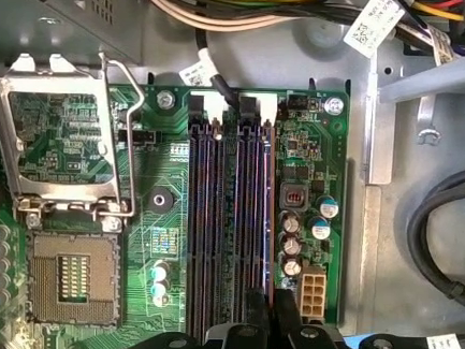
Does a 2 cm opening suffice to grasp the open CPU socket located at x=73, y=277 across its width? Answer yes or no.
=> No
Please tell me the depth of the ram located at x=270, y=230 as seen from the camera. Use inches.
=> 7.0 in
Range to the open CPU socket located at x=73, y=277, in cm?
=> 18.9 cm
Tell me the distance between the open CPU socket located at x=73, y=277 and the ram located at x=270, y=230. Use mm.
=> 91 mm
